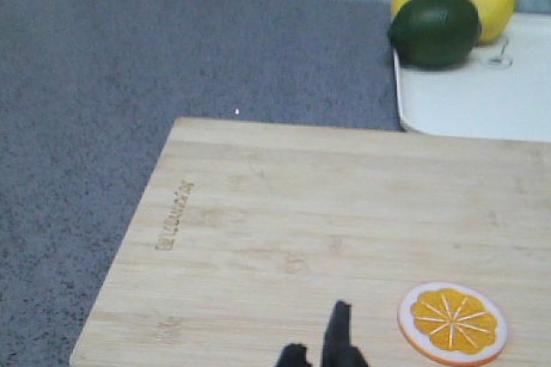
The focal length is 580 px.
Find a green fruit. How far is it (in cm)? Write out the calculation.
Pixel: (434, 32)
Edges: (389, 31), (479, 31)
Apparent span = 479 - 389 = 90 px
Physical span ≈ 8.6 cm
Distance = focal length × physical span / apparent span = 580 × 8.6 / 90 = 55.4 cm
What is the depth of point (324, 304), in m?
0.326
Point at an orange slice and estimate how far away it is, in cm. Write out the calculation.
Pixel: (452, 323)
Edges: (403, 299), (501, 348)
Apparent span = √((501 - 403)² + (348 - 299)²) = 110 px
Physical span ≈ 5.7 cm
Distance = focal length × physical span / apparent span = 580 × 5.7 / 110 = 30.1 cm
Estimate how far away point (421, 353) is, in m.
0.302
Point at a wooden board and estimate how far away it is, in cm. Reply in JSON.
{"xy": [263, 224], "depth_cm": 37.5}
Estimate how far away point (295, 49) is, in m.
0.617
